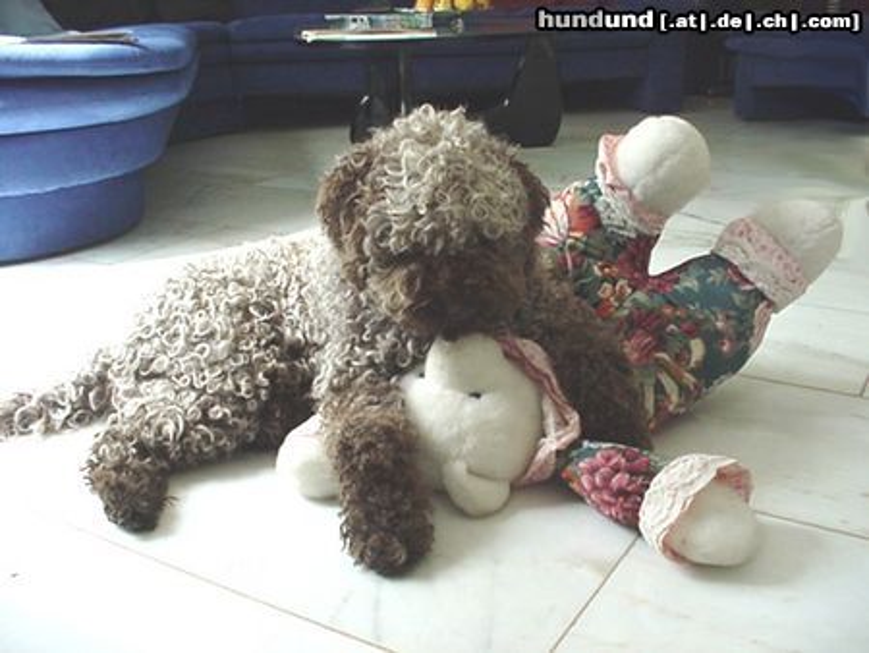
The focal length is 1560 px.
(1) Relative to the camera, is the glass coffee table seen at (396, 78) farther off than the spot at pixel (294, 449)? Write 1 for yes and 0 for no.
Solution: 1
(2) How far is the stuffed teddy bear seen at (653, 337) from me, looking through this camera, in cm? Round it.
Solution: The estimated depth of the stuffed teddy bear seen at (653, 337) from the camera is 189 cm.
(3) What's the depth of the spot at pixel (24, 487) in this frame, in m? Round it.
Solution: The spot at pixel (24, 487) sits 1.88 m from the camera.
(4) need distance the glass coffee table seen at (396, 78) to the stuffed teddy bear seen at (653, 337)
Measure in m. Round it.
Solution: The segment joining the glass coffee table seen at (396, 78) and the stuffed teddy bear seen at (653, 337) has a length of 2.35 m.
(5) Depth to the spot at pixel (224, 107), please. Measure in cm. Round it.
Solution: From where the picture was taken, the spot at pixel (224, 107) is about 455 cm away.
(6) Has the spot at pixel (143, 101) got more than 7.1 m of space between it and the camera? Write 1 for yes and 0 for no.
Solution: 0
